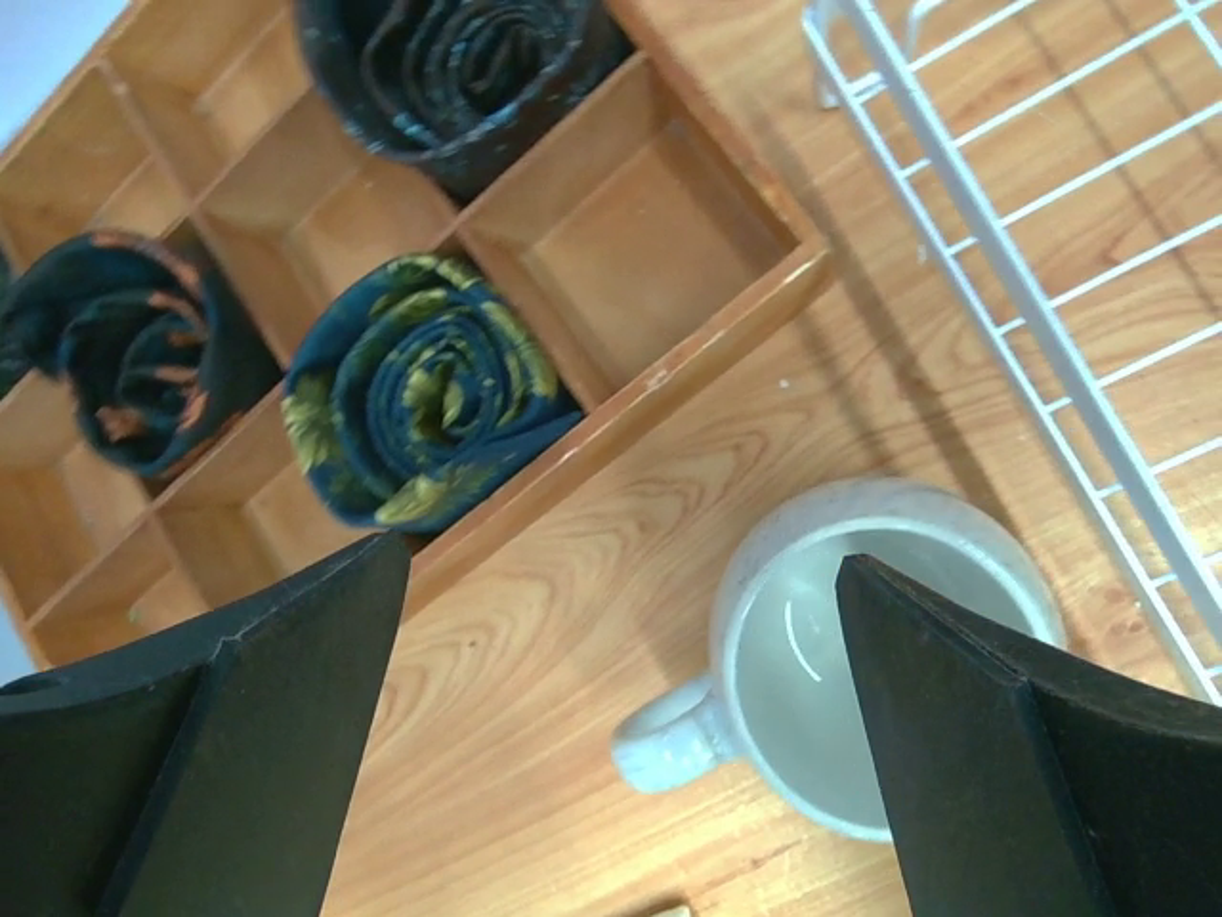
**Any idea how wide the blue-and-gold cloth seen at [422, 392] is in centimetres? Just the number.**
8.7

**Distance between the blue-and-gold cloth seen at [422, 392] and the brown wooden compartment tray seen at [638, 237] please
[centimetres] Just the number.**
9.9

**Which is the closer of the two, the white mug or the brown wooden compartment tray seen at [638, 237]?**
white mug

